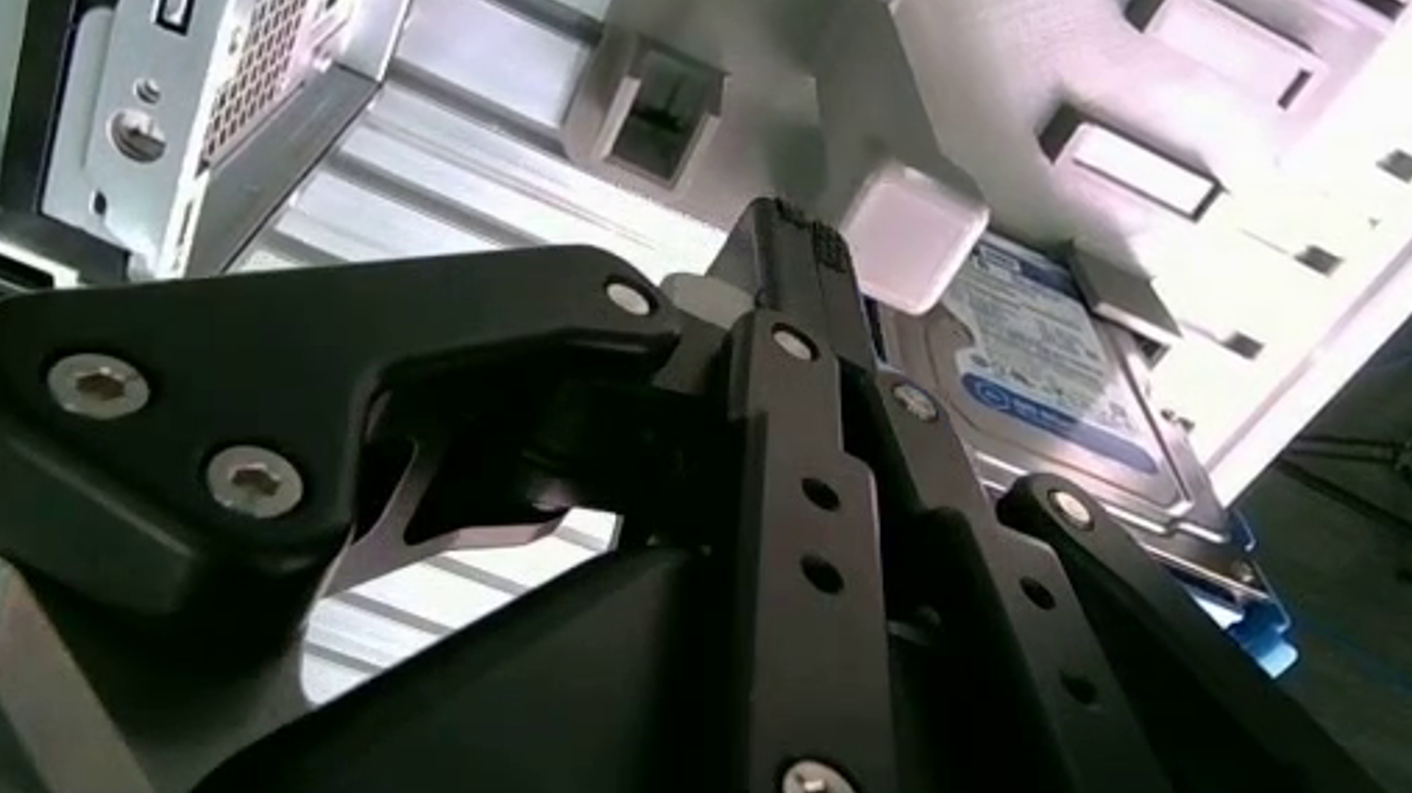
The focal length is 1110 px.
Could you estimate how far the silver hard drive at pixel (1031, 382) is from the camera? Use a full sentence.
Measured from the camera, the silver hard drive at pixel (1031, 382) is 28.8 cm away.

